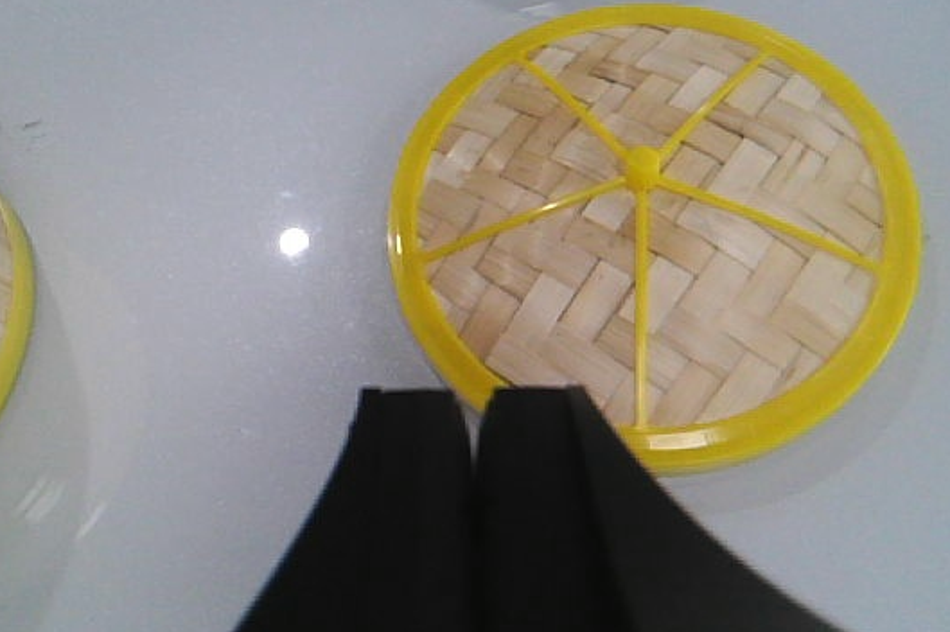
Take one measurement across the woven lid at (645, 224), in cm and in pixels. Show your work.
Real size ≈ 21.6 cm
Edge pixels: (410, 140), (901, 317)
Apparent size = √((901 - 410)² + (317 - 140)²) = 522 px
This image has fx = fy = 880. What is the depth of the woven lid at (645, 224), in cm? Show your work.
Distance = focal length · real size / apparent size = 880 · 21.6 / 522 = 36.4 cm
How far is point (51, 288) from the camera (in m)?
0.415
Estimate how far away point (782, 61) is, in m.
0.399
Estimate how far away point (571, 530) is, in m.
0.091
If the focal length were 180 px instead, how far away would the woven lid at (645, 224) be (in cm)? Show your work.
Distance = focal length · real size / apparent size = 180 · 21.6 / 522 = 7.4 cm
